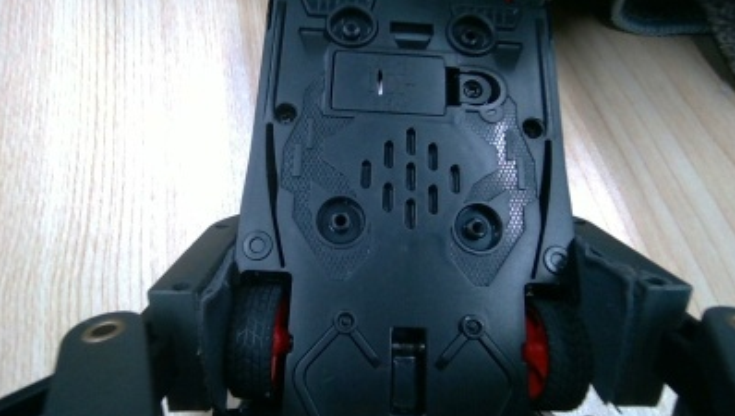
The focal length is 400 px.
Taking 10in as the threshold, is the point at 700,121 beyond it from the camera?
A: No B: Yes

A

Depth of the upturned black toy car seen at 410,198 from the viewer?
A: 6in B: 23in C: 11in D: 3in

D

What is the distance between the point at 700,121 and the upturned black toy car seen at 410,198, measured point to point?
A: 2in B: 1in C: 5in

C

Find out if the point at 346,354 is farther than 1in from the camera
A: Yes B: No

A

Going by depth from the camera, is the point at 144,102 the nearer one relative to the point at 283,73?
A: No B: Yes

A

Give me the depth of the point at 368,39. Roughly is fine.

3in

